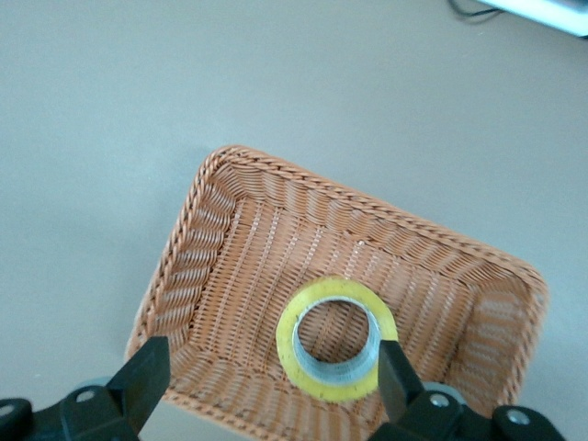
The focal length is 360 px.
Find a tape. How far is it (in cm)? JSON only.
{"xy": [347, 380], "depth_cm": 33.3}
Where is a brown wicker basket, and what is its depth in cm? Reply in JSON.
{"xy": [264, 227], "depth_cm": 38.6}
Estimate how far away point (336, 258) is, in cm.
38.3
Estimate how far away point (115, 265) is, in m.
0.391
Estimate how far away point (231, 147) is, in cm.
33.2
